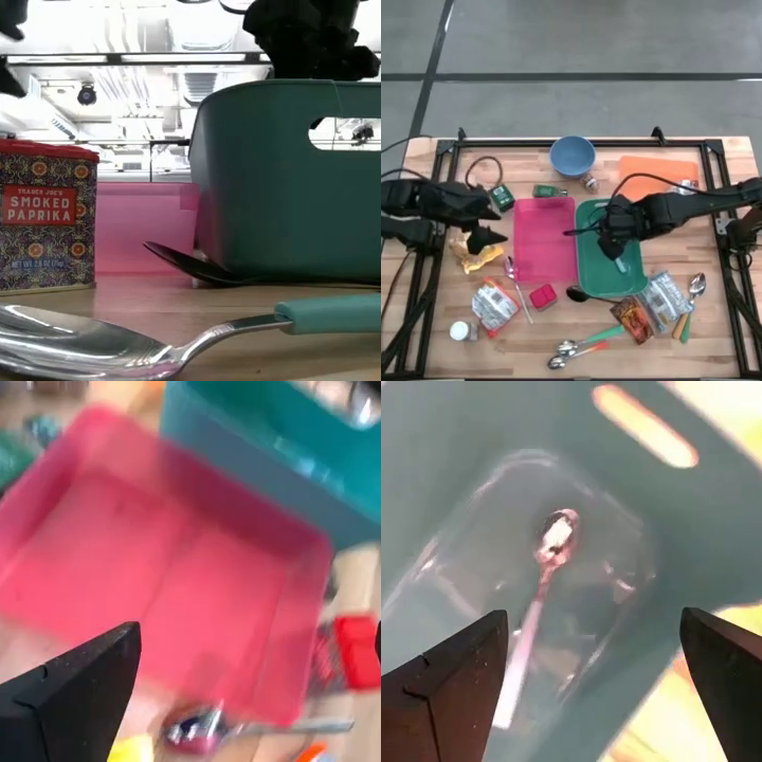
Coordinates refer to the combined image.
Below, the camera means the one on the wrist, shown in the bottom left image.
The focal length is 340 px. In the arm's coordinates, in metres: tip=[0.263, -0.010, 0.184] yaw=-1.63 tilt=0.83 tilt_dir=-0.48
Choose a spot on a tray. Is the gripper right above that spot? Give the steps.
Tray: pixel (152, 582)
Spot straight below the gripper: (142, 684)
Gap right in the image ≈ 0.001 m
Gap up in the image ≈ 0.090 m
Image right, in the arm's axes = (cos(yaw), sin(yaw)) = (cos(-1.63), sin(-1.63)) = (-0.059, -0.998)
Image up, in the arm's axes = (-sin(yaw), cos(yaw)) = (0.998, -0.059)
Move = gap right × image right + gap up × image up = 0.001 × (-0.059, -0.998) + 0.090 × (0.998, -0.059) = (0.090, -0.006) m
Goal = tip + move = (0.263, -0.010) + (0.090, -0.006) = (0.353, -0.016) m
Distance to move = √(0.090² + (-0.006)²) = 0.090 m
Lined up (within 0.02 m)? 0.090 ≥ 0.02, so no
